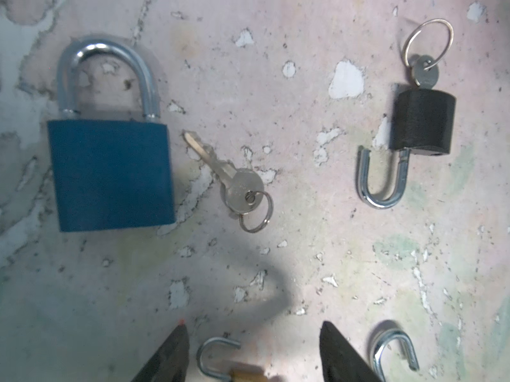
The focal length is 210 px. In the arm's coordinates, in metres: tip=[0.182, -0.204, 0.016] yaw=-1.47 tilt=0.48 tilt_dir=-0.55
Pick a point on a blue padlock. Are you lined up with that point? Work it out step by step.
Blue padlock: pixel (110, 175)
Going straight down, the gripper lands at: (243, 318)
Offset right in the picture ~ -0.049 m
Offset up in the picture ~ 0.063 m
Picture right, in the arm's axes = (cos(yaw), sin(yaw)) = (cos(-1.47), sin(-1.47)) = (0.101, -0.995)
Picture up, in the arm's axes = (-sin(yaw), cos(yaw)) = (0.995, 0.101)
Move = offset right * picture right + offset up * picture up = -0.049 * (0.101, -0.995) + 0.063 * (0.995, 0.101) = (0.058, 0.055) m
Goal = tip + move = (0.182, -0.204) + (0.058, 0.055) = (0.240, -0.149) m
Length of the move = sqrt(0.058**2 + 0.055**2) = 0.080 m
Lined up (within 0.02 m)? 0.080 >= 0.02, so no
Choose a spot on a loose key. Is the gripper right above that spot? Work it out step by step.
Loose key: pixel (236, 185)
Going straight down, the gripper lands at: (243, 318)
Offset right in the picture ~ -0.004 m
Offset up in the picture ~ 0.060 m
Picture right, in the arm's axes = (cos(yaw), sin(yaw)) = (cos(-1.47), sin(-1.47)) = (0.101, -0.995)
Picture up, in the arm's axes = (-sin(yaw), cos(yaw)) = (0.995, 0.101)
Move = offset right * picture right + offset up * picture up = -0.004 * (0.101, -0.995) + 0.060 * (0.995, 0.101) = (0.059, 0.010) m
Goal = tip + move = (0.182, -0.204) + (0.059, 0.010) = (0.241, -0.194) m
Length of the move = sqrt(0.059**2 + 0.010**2) = 0.060 m
Lined up (within 0.02 m)? 0.060 >= 0.02, so no
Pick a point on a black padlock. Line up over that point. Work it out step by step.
Black padlock: pixel (422, 120)
Going straight down, the gripper lands at: (243, 318)
Offset right in the picture ~ 0.091 m
Offset up in the picture ~ 0.091 m
Picture right, in the arm's axes = (cos(yaw), sin(yaw)) = (cos(-1.47), sin(-1.47)) = (0.101, -0.995)
Picture up, in the arm's axes = (-sin(yaw), cos(yaw)) = (0.995, 0.101)
Move = offset right * picture right + offset up * picture up = 0.091 * (0.101, -0.995) + 0.091 * (0.995, 0.101) = (0.100, -0.081) m
Goal = tip + move = (0.182, -0.204) + (0.100, -0.081) = (0.282, -0.285) m
Length of the move = sqrt(0.100**2 + (-0.081)**2) = 0.129 m
Lined up before moving (within 0.02 m)? 0.129 >= 0.02, so no
